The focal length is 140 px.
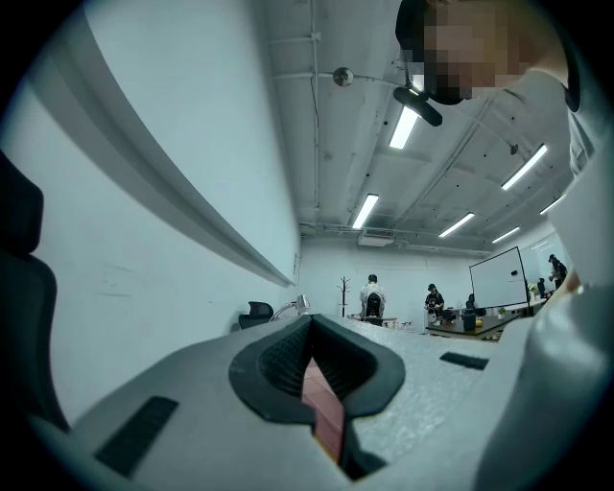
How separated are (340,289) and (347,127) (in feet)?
13.071

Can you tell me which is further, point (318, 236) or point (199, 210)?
point (318, 236)

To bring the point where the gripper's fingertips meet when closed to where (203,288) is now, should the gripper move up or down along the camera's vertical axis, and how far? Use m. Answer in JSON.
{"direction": "down", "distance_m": 0.234}

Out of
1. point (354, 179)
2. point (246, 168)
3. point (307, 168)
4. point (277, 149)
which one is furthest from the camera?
point (354, 179)

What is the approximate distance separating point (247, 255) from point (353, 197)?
2.544 metres

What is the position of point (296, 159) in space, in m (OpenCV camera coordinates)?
(-0.190, -1.437, 2.224)

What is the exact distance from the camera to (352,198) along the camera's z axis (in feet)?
10.046

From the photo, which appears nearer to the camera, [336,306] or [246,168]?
[246,168]

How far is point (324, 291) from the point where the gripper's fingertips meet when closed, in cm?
437.0

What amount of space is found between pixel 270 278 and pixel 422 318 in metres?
4.954

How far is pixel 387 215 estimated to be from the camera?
378.8 centimetres

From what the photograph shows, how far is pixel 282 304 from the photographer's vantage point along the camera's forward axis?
10.034ft

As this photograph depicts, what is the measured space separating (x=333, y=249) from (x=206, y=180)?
4.298 meters

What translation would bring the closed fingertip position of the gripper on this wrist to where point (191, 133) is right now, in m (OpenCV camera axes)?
(-0.530, -0.552, 0.334)

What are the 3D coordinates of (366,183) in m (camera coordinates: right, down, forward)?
(1.258, -1.341, 2.899)

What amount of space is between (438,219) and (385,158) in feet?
10.458

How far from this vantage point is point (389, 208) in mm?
3572

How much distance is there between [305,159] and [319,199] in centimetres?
125.6

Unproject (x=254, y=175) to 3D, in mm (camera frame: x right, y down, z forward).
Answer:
(-468, -614, 1154)

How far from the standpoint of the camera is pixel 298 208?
348.1 cm

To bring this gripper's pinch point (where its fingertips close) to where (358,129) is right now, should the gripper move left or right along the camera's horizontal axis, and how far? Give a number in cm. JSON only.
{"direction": "right", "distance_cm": 74.8}

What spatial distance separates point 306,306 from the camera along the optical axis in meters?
0.568

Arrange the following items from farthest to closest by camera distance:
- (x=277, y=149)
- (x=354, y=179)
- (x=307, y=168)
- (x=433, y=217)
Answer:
(x=433, y=217) → (x=354, y=179) → (x=307, y=168) → (x=277, y=149)

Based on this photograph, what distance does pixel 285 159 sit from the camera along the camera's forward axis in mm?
2072

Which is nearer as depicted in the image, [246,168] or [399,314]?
[246,168]

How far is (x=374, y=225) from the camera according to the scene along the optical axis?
446.6 cm

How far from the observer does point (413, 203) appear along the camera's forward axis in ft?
10.340
